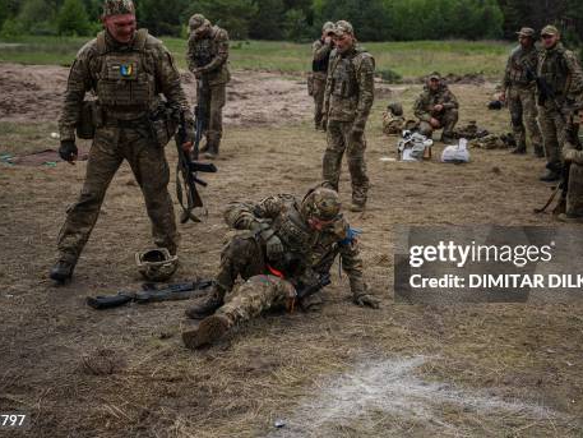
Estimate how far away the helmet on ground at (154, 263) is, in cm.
648.8
